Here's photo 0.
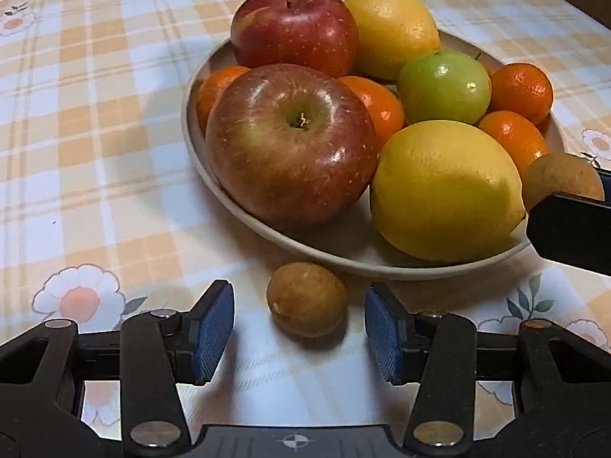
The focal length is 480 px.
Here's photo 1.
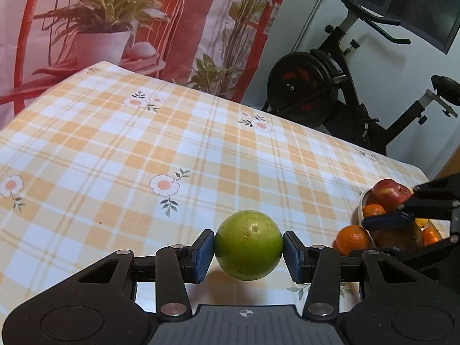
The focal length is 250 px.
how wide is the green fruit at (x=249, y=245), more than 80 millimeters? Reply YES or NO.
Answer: NO
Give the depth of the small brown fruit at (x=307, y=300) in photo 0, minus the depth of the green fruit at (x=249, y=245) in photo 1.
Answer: 28 millimeters
